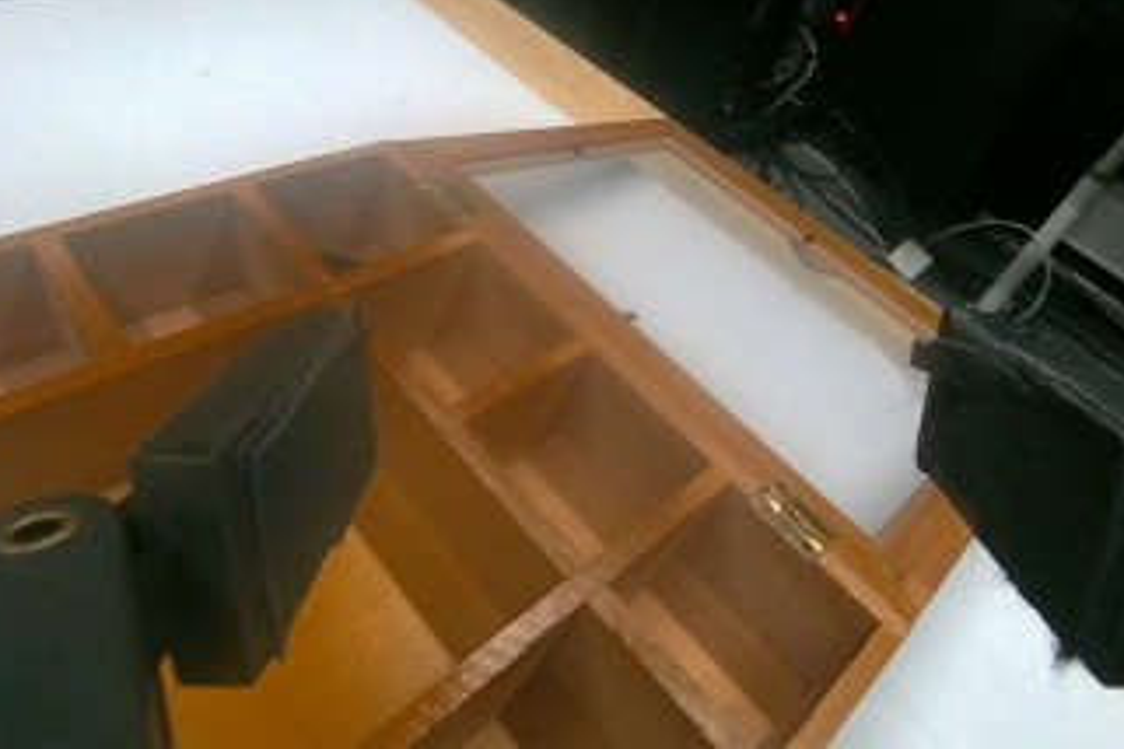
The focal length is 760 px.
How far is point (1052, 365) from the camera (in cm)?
8.0
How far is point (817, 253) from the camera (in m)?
0.39
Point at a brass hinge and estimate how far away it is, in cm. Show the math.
Location: (782, 509)
Endpoints: (762, 492), (826, 551)
Apparent size = √((826 − 762)² + (551 − 492)²) = 87 px
Actual size ≈ 2.5 cm
Depth = focal length × actual size / apparent size = 760 × 2.5 / 87 = 21.8 cm
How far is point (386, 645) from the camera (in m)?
0.22
